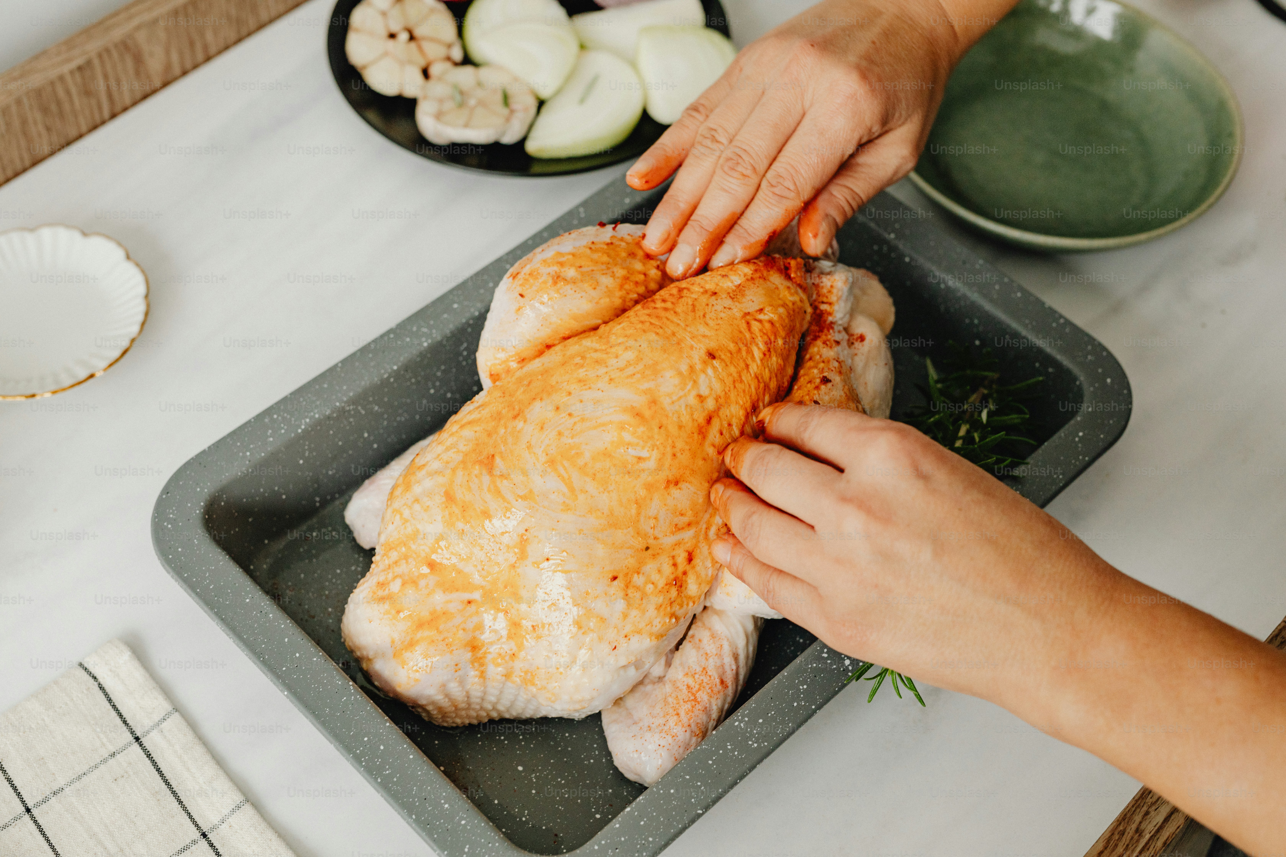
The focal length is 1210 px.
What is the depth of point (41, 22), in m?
0.607
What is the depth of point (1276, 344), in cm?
59.8
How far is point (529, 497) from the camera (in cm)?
44.0
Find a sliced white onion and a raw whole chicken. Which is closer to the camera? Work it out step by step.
Sliced white onion: at (589, 109), depth: about 60.1 cm
Raw whole chicken: at (601, 491), depth: about 43.8 cm
Compare the depths: 43.8 < 60.1
Closer to the camera: raw whole chicken
